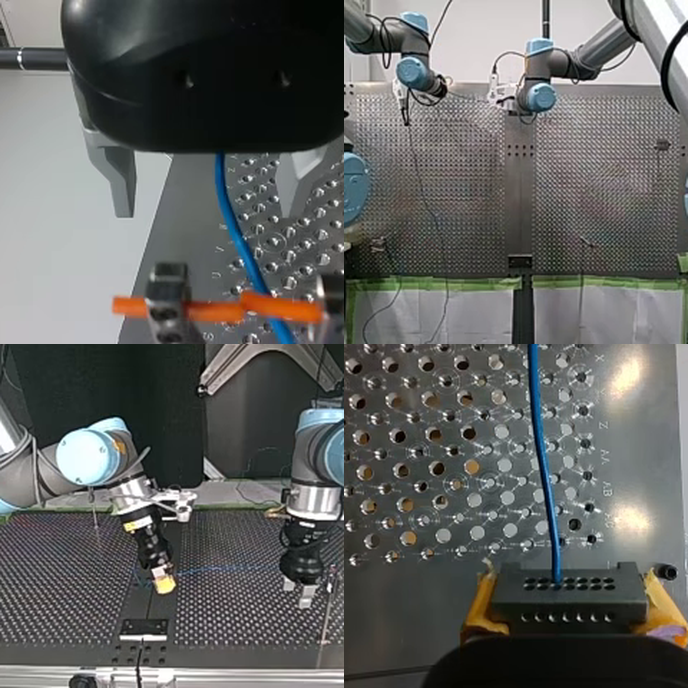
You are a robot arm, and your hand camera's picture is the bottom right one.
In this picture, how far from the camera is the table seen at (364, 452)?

~26.1 cm

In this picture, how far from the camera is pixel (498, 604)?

~11.9 cm

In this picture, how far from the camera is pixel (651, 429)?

~26.6 cm

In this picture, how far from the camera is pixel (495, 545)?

~26.6 cm

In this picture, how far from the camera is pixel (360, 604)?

~26.4 cm

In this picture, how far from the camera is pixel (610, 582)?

~12.5 cm

